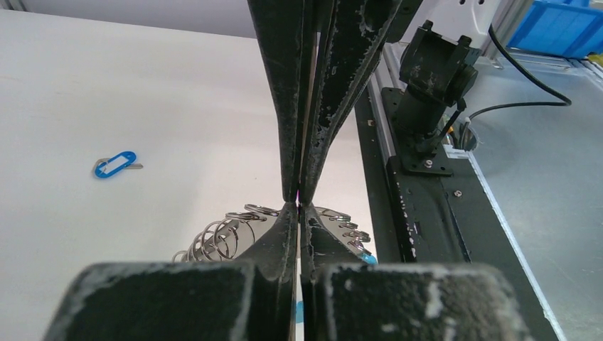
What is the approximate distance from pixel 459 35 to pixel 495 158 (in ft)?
0.663

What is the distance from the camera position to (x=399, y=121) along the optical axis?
44.8 centimetres

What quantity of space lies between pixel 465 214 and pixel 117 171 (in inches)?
16.43

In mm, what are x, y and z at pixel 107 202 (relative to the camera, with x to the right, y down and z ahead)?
(-211, 32, 328)

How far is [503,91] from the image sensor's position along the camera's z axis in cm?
59.4

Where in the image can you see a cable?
(530,78)

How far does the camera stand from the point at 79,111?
419 millimetres

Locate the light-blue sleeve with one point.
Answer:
[366, 259]

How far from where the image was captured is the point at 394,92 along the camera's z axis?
0.520m

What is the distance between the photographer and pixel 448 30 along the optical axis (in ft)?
1.164

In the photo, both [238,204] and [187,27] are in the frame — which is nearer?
[238,204]

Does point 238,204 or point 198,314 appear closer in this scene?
point 198,314

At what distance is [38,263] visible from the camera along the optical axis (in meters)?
0.277

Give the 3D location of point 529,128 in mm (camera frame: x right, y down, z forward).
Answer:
(384, -77, 517)

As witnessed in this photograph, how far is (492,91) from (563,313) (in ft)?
1.395

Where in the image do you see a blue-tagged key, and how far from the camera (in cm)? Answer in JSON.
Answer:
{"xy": [114, 165], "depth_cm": 35.8}

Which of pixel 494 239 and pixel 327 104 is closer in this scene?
pixel 327 104

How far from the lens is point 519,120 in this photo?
530 millimetres

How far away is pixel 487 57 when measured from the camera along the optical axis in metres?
0.684

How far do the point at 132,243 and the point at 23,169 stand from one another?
17.2cm
